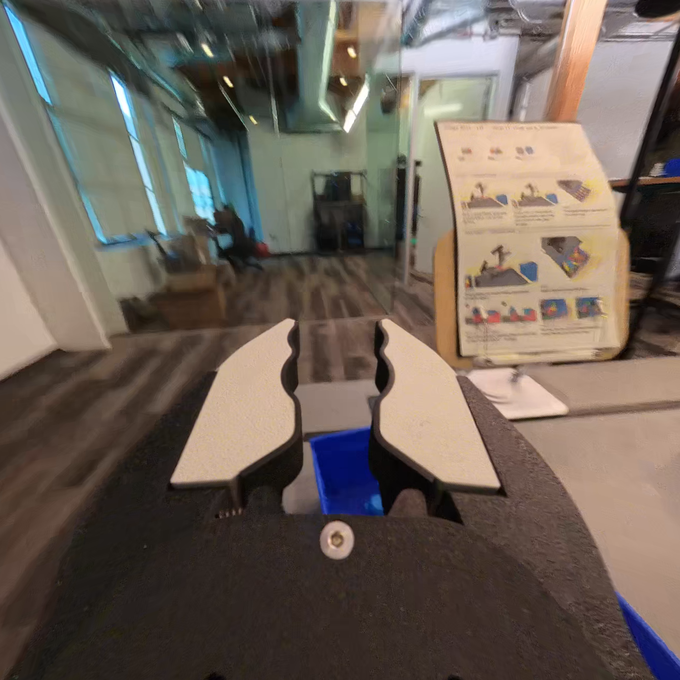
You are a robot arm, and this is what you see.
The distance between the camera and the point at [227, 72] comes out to 13.3 feet.
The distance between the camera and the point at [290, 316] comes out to 10.6 feet.
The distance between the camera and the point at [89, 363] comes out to 7.9 feet.
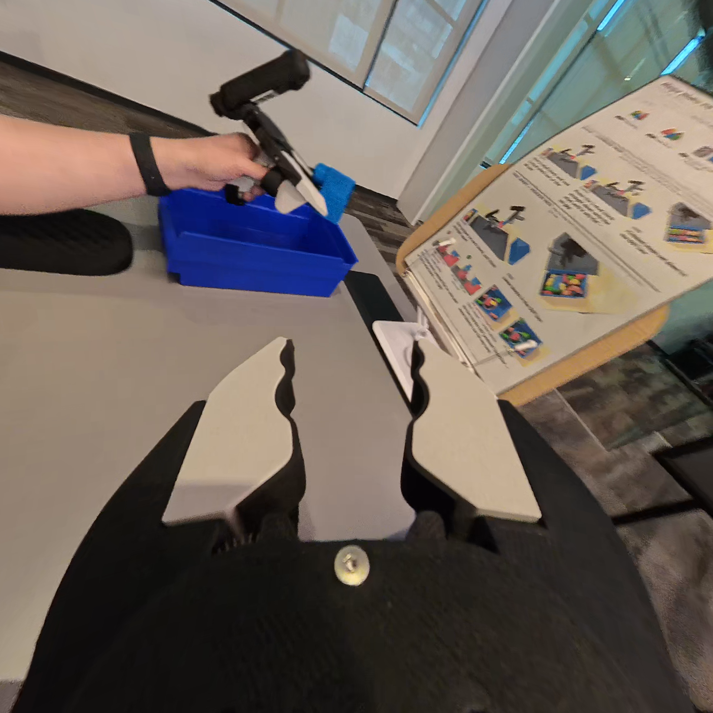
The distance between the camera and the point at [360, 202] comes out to 10.2 feet.
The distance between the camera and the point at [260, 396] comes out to 0.3 feet.
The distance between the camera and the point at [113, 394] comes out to 1.1 feet.
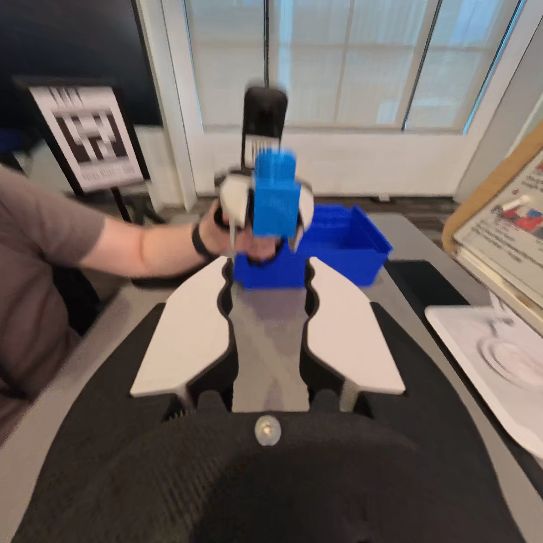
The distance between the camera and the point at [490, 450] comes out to 0.9 feet.
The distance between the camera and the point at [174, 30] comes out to 6.6 feet.
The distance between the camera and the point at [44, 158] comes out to 7.7 feet.
